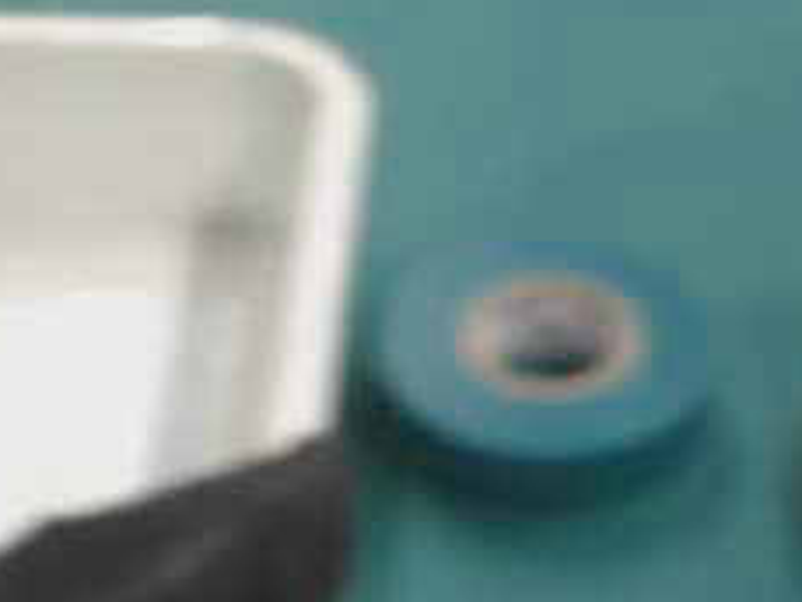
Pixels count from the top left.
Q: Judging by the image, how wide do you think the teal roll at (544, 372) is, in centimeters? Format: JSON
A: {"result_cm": 7.1}
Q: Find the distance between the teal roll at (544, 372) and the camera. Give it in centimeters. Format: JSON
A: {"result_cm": 49.7}
